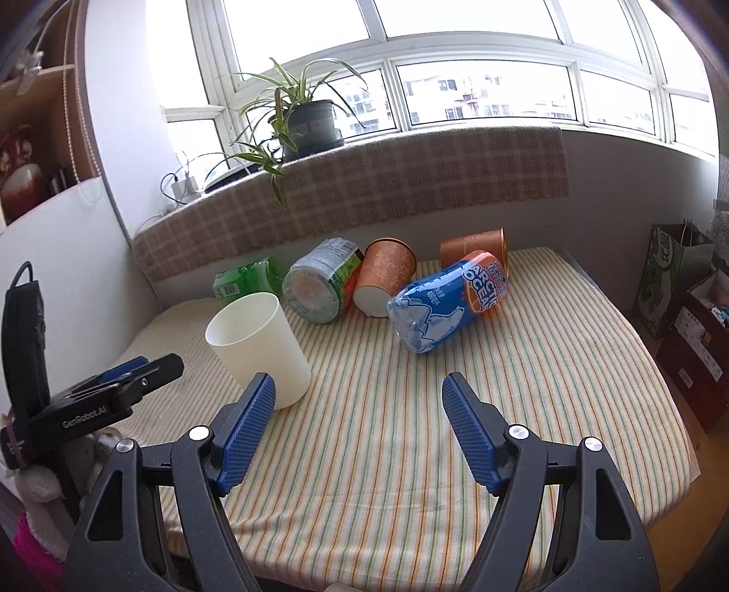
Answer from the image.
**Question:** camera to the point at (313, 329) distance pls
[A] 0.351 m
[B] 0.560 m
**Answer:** A

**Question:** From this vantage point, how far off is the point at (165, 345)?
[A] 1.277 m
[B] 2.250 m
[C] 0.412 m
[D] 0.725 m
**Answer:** C

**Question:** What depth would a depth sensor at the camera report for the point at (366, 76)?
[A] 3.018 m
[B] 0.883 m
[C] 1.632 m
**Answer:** B

